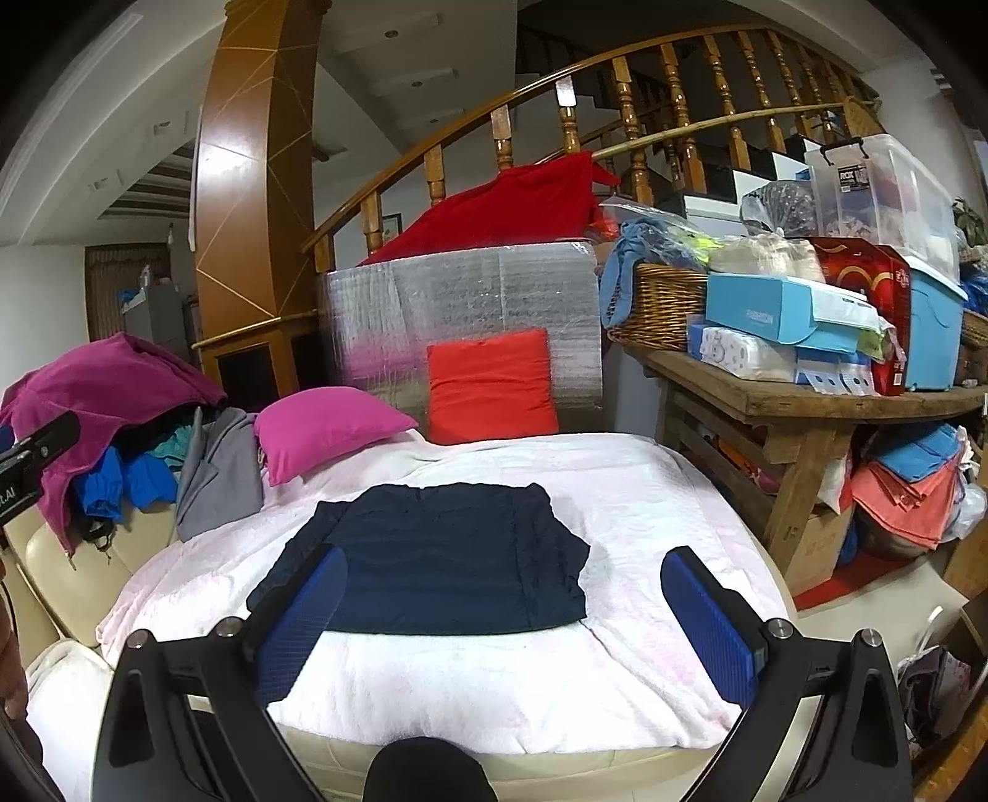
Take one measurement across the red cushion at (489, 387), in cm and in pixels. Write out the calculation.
True size ≈ 38.7 cm
Edges: (430, 394), (550, 380)
Size in the image = √((550 − 430)² + (394 − 380)²) = 121 px
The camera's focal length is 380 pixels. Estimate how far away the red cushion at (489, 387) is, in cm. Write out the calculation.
Depth = focal length × true size / size in the image = 380 × 38.7 / 121 = 121.5 cm
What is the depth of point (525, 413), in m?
1.140
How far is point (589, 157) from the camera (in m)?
1.032
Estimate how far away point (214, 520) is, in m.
0.726
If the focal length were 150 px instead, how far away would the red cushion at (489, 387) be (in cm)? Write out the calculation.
Depth = focal length × true size / size in the image = 150 × 38.7 / 121 = 48.0 cm
